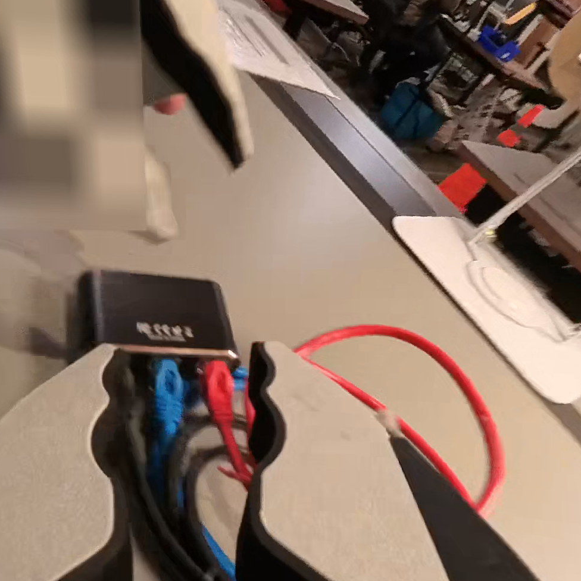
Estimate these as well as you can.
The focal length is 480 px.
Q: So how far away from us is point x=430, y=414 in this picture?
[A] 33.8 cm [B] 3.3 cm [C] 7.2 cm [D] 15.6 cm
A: [A]
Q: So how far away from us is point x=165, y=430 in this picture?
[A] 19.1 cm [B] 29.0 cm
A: [A]
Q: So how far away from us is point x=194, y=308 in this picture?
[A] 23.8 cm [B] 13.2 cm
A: [A]
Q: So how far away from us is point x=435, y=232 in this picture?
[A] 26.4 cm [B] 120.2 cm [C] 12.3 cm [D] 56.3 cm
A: [D]
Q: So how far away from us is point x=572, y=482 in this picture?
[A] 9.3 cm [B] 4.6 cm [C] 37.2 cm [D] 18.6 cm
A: [C]
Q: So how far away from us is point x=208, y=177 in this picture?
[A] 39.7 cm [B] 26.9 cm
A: [A]
